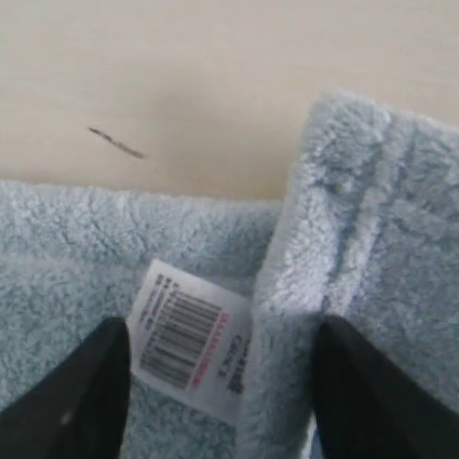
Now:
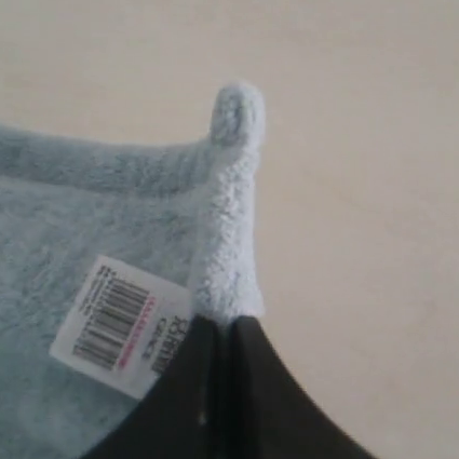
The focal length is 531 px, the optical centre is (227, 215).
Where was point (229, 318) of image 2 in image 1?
moved
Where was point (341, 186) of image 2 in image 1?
out of view
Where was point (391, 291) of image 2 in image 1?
out of view
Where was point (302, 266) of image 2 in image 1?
out of view
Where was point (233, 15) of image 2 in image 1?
out of view
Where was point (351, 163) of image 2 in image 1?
out of view
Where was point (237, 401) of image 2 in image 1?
on the gripper
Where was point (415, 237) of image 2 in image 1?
out of view
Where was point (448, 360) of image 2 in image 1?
out of view
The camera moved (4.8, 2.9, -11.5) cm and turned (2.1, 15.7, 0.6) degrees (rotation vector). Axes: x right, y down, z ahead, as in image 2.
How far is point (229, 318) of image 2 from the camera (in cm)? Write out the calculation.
In image 1: it moved, so can't triangulate
Depth by eye ≈ 11.8 cm
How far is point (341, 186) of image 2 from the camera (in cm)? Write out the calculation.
In image 1: out of view, so can't triangulate
Depth by eye ≈ 26.2 cm
